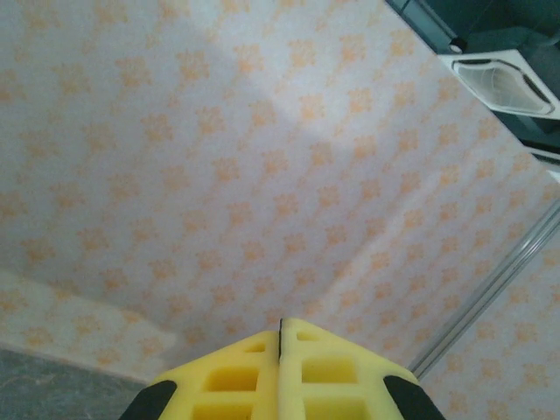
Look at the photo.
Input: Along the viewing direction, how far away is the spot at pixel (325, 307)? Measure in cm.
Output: 83.7 cm
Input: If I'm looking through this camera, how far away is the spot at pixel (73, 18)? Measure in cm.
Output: 50.5 cm
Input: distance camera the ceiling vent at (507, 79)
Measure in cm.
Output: 290.0 cm
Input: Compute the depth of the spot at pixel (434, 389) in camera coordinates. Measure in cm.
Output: 93.8 cm
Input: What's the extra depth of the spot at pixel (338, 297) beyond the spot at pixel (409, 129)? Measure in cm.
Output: 13.4 cm
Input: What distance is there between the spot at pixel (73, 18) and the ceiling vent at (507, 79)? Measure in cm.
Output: 340.8 cm
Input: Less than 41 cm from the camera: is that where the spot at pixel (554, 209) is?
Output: No
